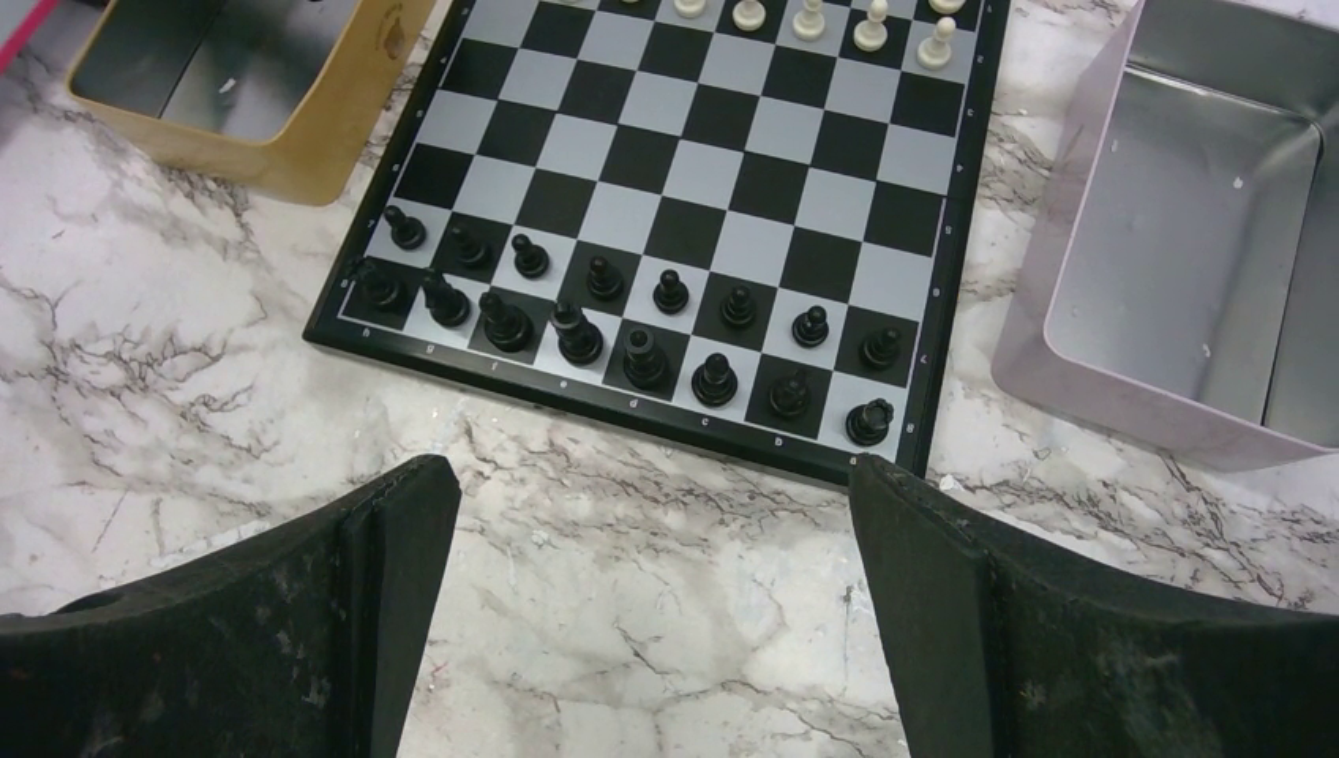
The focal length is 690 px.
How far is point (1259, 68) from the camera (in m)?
0.323
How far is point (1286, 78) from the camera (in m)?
0.322
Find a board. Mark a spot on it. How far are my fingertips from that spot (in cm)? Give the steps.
Where the fingertips would meet: pixel (649, 470), depth ~ 14.9 cm
Board: pixel (652, 138), depth ~ 33.1 cm
Forward = object depth - fingertip depth = 33.1 - 14.9 = 18.2 cm
Right of the fingertips ~ -0.5 cm
Down from the fingertips ~ -13.7 cm
Total distance = sqrt(forward**2 + right**2 + down**2) = sqrt(18.2**2 + (-0.5)**2 + (-13.7)**2) = 22.8 cm
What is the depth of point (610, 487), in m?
0.303
